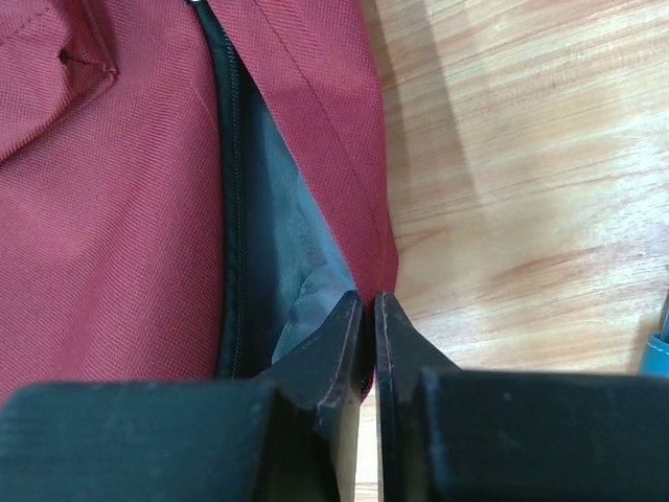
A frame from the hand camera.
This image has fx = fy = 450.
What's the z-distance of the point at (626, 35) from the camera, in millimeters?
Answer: 142
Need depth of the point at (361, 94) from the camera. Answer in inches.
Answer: 6.3
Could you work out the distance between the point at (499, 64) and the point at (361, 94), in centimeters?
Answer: 5.4
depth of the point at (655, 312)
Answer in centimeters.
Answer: 15.4
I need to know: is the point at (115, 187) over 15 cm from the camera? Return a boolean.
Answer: true
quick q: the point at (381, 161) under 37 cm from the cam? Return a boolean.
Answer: true
